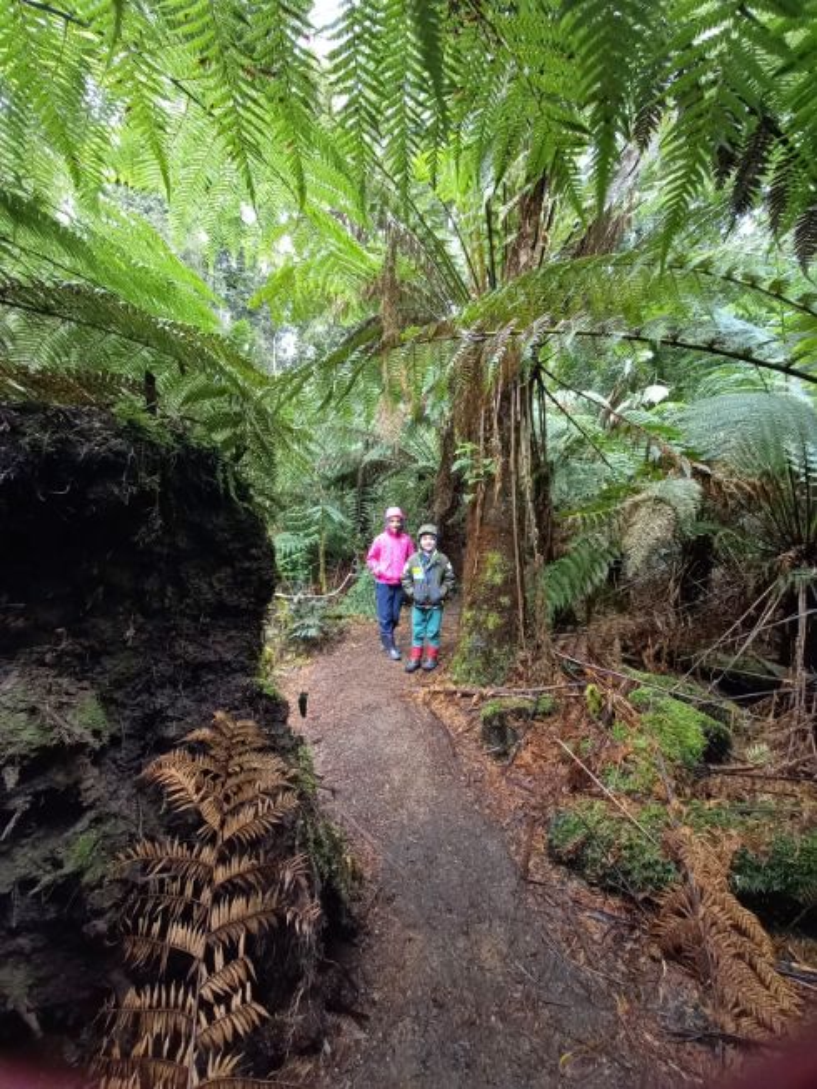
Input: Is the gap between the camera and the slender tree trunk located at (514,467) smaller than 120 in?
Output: No.
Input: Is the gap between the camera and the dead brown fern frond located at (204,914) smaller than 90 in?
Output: Yes.
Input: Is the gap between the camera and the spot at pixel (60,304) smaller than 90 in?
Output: Yes.
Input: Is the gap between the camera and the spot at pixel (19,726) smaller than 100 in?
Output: Yes.
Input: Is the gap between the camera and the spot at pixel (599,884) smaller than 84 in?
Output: No.
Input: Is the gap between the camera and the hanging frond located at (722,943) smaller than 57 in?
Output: No.
